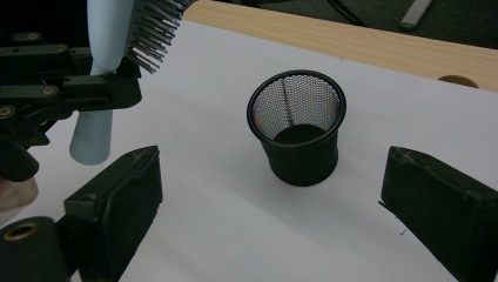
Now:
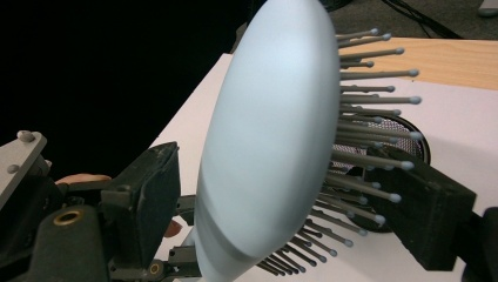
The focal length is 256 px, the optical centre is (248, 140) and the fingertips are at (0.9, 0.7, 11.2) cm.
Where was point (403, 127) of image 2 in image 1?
[331, 88]
